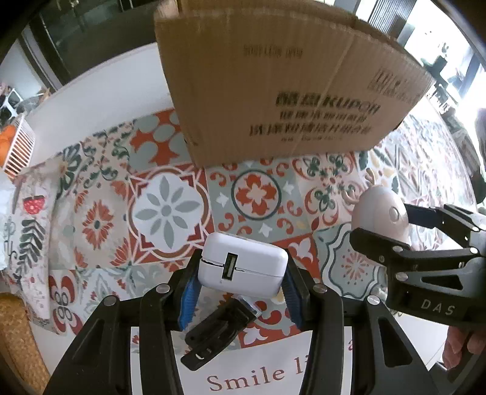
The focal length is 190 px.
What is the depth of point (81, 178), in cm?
18.2
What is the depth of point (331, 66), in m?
0.079
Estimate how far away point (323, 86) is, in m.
0.097
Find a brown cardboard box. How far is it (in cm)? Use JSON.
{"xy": [289, 85], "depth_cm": 9.6}
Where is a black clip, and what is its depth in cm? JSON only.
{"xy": [219, 331], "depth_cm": 11.4}
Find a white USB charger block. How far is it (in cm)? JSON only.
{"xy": [243, 269], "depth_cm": 8.8}
